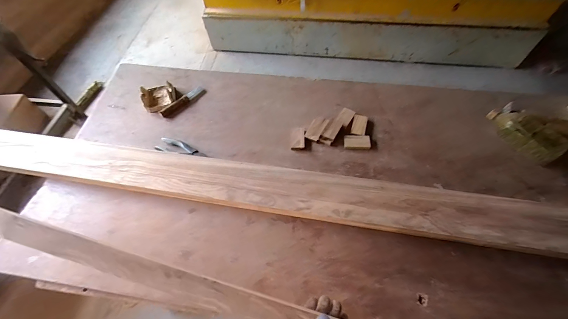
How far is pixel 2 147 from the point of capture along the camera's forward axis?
2.764 feet

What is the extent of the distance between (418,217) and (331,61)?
1.781m

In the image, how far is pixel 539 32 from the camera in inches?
57.79

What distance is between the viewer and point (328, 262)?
2.158 feet

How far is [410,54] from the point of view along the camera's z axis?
1.942m

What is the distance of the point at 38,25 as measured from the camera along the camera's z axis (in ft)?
6.655

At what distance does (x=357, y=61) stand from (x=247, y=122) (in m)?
1.628

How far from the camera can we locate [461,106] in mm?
912

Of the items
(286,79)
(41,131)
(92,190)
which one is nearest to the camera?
(92,190)

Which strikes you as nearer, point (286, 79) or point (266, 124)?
point (266, 124)

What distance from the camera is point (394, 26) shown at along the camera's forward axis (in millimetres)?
1849

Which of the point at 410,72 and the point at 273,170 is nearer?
the point at 273,170

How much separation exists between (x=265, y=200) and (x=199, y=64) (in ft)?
5.916

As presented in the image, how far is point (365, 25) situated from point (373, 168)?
60.66 inches

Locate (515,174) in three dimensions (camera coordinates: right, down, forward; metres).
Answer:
(0.681, 0.044, 0.756)

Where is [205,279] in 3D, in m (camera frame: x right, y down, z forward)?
(-0.143, 0.220, 0.472)

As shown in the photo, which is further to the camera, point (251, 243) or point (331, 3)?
point (331, 3)

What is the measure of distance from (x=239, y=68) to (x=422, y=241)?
1911 millimetres

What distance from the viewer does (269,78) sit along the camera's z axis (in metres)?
0.993

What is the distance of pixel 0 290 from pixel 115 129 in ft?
3.862

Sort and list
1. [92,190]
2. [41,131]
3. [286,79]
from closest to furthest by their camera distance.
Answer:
[92,190], [286,79], [41,131]

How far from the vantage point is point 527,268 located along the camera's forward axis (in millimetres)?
629

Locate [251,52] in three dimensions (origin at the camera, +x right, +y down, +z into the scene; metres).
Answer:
(-0.272, -0.900, 2.166)
